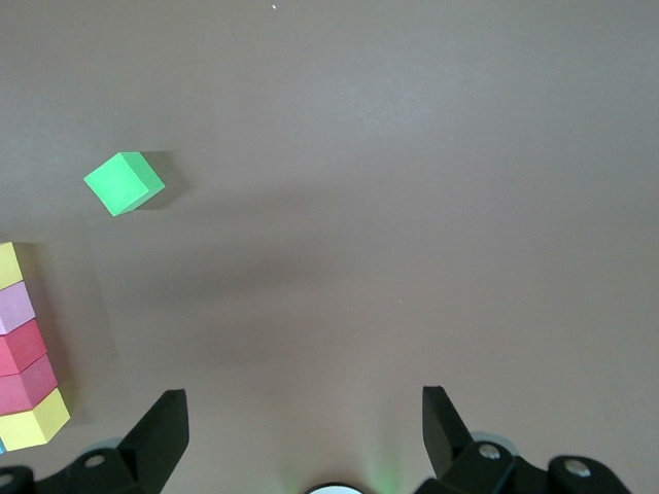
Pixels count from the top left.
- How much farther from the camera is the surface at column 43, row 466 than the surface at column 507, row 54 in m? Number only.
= 0.154
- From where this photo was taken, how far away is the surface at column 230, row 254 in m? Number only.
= 0.601
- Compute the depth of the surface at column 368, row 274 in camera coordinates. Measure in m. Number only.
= 0.614
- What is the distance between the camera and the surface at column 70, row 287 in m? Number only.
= 0.608
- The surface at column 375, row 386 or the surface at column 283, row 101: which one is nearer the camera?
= surface at column 283, row 101
